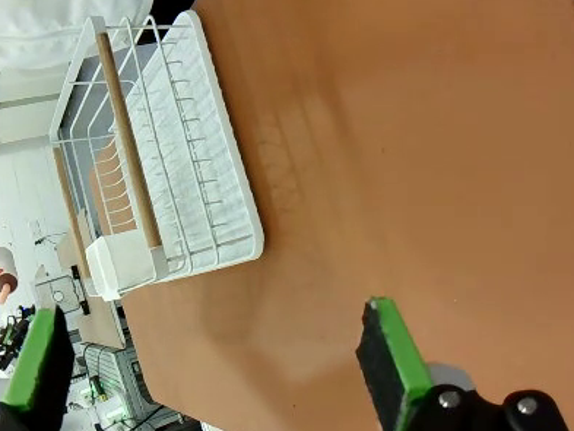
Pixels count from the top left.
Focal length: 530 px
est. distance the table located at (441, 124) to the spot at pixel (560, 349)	18 centimetres.
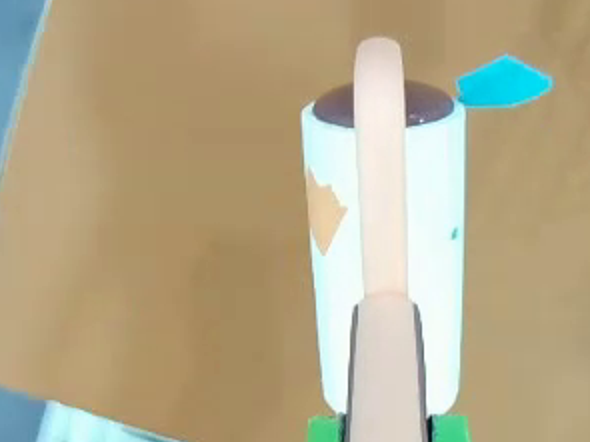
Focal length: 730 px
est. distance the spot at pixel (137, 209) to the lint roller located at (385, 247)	30 centimetres.
